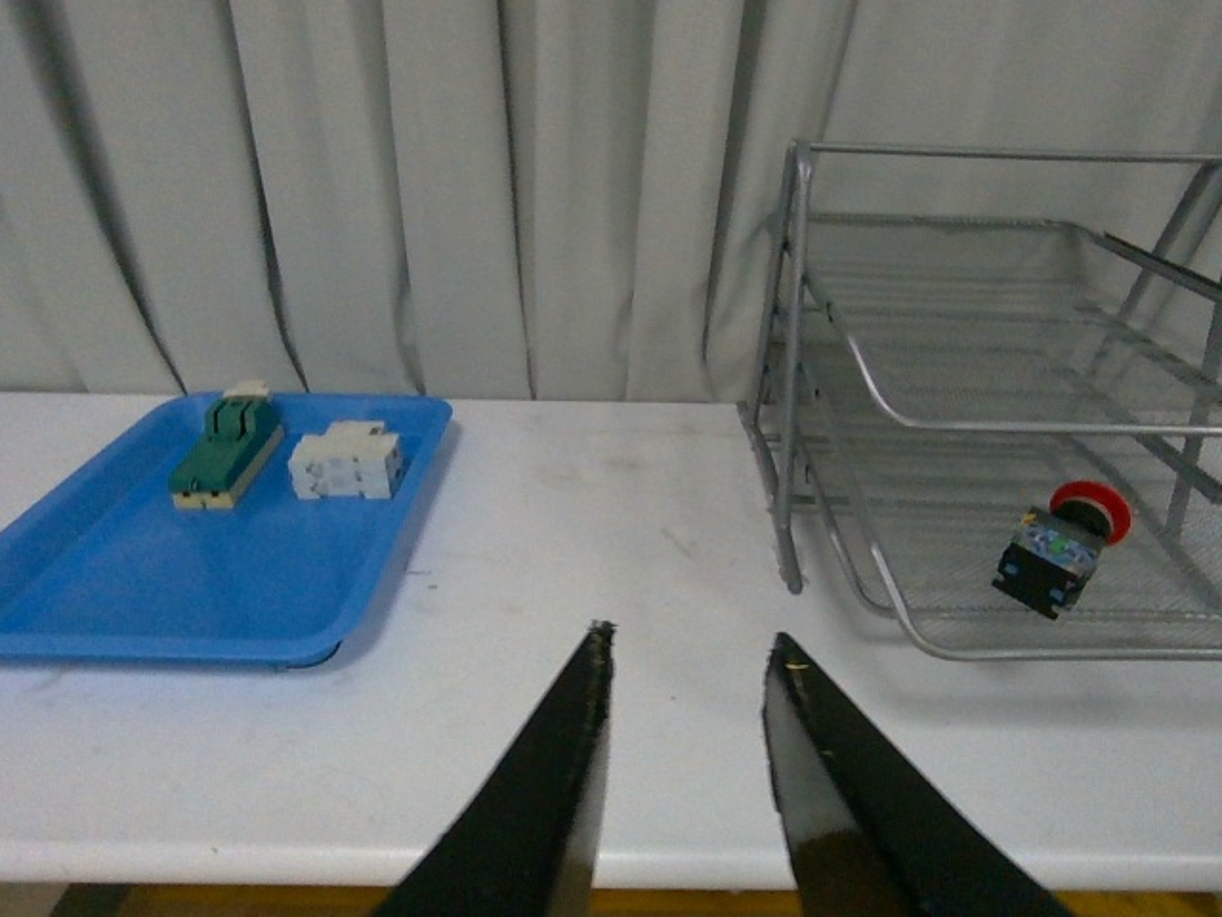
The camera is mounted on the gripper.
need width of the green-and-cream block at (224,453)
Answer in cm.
5.6 cm

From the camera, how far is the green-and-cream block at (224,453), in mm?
594 mm

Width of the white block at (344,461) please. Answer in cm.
8.3 cm

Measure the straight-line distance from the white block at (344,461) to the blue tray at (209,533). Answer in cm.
10.8 cm

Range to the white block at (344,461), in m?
0.579 m

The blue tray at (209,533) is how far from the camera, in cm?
55.0 cm

